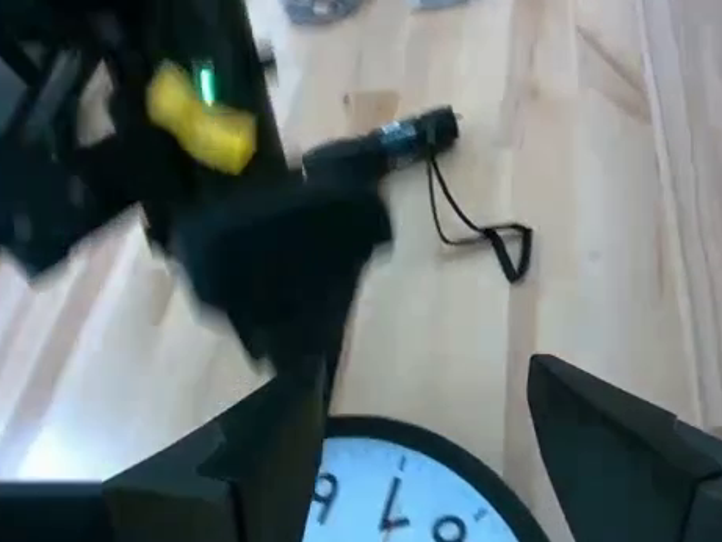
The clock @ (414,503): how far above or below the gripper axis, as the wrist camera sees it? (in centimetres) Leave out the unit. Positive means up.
-12
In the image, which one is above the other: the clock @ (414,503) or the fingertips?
the fingertips
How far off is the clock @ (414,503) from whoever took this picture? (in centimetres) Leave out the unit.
24
